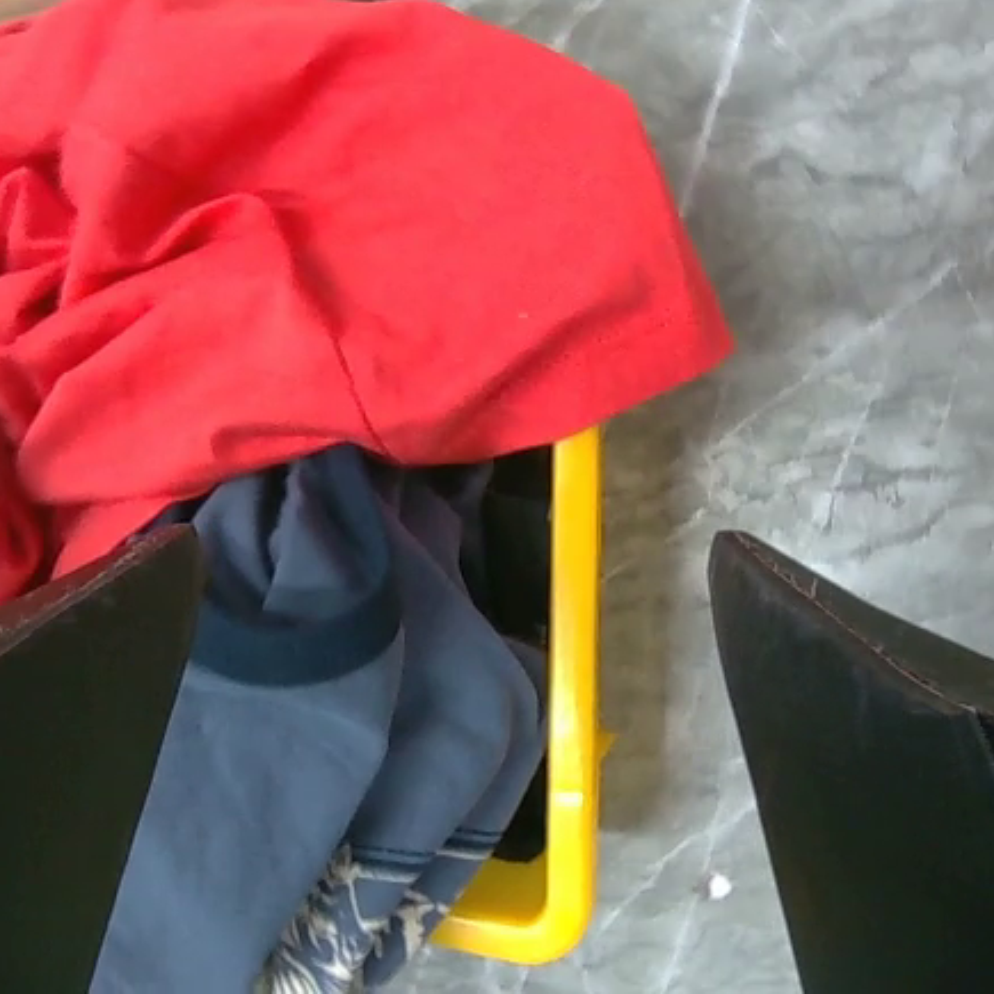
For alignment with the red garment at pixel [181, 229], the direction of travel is left.
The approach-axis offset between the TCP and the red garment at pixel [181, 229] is 0.119 m.
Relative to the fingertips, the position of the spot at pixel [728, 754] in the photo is lower.
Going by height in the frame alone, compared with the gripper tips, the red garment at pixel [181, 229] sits higher.
